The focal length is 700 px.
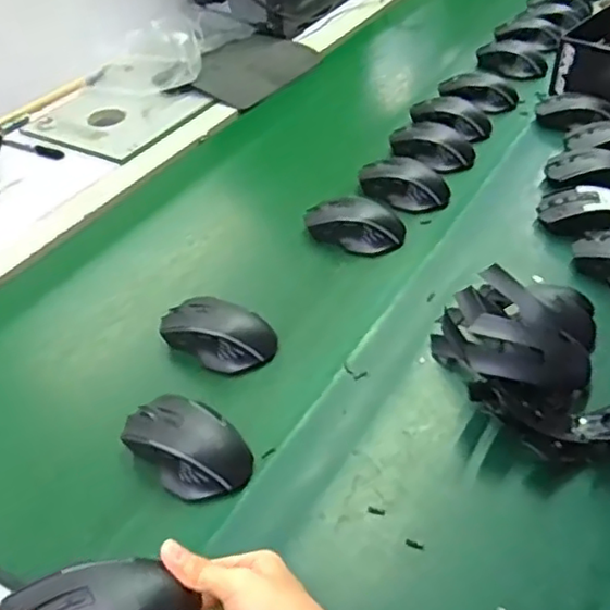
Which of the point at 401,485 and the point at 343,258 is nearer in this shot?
the point at 401,485

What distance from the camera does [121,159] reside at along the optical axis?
960 mm

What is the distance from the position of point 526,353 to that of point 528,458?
0.089m

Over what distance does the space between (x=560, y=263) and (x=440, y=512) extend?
34.1 cm

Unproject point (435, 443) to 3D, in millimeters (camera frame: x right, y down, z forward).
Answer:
(111, 117, 593)

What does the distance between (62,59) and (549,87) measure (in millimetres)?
763

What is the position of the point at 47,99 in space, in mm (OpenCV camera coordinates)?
(-405, -323, 1117)

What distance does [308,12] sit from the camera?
4.072 feet

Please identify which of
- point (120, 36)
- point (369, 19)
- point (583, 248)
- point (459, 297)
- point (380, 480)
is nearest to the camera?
point (380, 480)

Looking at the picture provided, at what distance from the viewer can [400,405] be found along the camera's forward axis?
2.050 feet

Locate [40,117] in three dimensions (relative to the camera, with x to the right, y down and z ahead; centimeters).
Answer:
(-39.7, -28.2, 106.9)

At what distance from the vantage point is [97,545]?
556 millimetres

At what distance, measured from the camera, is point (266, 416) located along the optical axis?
2.081 ft

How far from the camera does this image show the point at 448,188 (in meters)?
0.882

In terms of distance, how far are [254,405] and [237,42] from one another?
2.704ft

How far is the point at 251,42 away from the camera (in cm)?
124.9

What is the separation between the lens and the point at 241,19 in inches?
48.71

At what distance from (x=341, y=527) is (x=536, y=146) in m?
0.631

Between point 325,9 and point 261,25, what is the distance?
5.71 inches

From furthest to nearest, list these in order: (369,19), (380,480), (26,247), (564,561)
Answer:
(369,19) > (26,247) > (380,480) > (564,561)

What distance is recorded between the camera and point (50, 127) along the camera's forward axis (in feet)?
3.435

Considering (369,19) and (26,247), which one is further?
(369,19)

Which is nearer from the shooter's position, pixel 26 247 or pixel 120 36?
pixel 26 247
